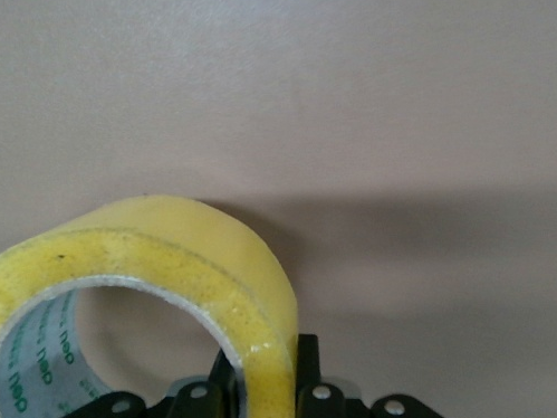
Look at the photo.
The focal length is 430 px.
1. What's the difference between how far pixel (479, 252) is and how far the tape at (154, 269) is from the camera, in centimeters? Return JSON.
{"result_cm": 6.7}
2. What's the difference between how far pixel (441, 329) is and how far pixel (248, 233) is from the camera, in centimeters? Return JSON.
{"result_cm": 3.2}
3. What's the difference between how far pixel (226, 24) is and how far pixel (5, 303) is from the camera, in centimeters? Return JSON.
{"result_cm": 4.9}
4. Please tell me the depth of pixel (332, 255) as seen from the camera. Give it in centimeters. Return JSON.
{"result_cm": 19.6}
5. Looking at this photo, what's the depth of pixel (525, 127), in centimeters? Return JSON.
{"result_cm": 18.1}
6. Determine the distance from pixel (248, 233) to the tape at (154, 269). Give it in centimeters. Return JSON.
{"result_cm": 5.1}
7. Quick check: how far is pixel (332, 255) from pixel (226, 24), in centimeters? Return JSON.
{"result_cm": 10.9}
